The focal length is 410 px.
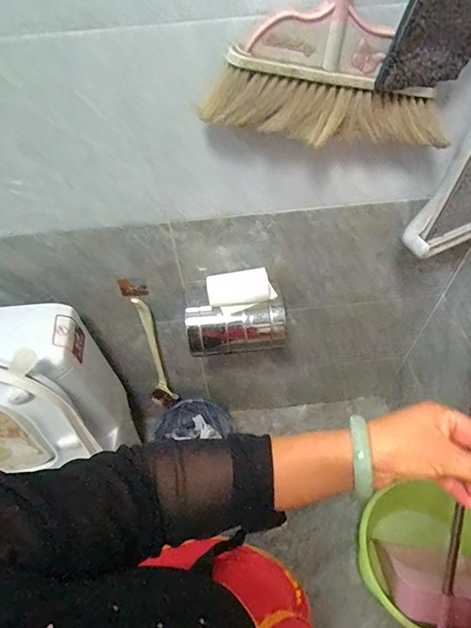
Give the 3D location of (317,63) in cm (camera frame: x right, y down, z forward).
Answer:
(10.1, -30.7, 50.8)

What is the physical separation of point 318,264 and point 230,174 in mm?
280

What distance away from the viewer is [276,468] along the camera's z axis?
33.1cm

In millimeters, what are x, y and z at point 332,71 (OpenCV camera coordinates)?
(121, -302, 515)

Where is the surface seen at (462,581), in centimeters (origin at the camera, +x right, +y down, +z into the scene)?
(53.5, 62.9, 97.4)

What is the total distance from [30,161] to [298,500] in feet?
2.12

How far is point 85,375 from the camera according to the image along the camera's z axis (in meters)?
0.99

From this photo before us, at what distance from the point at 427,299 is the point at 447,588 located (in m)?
0.65

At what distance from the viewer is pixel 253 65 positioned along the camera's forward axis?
497 millimetres

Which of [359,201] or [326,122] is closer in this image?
[326,122]

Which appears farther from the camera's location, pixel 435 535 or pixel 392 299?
pixel 435 535

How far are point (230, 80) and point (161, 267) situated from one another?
385 mm

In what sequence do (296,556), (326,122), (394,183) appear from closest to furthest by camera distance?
(326,122) < (394,183) < (296,556)

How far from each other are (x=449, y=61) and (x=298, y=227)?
329 mm

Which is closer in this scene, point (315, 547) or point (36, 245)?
point (36, 245)

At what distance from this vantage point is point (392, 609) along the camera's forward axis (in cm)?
103.2

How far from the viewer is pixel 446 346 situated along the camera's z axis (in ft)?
3.27

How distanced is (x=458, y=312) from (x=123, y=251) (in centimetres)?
74.8

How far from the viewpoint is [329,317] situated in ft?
3.34

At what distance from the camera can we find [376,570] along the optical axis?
3.563 ft

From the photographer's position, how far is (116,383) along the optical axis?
104.8 cm

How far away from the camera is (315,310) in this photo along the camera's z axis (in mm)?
982

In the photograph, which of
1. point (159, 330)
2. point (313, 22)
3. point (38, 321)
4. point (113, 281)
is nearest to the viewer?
point (313, 22)
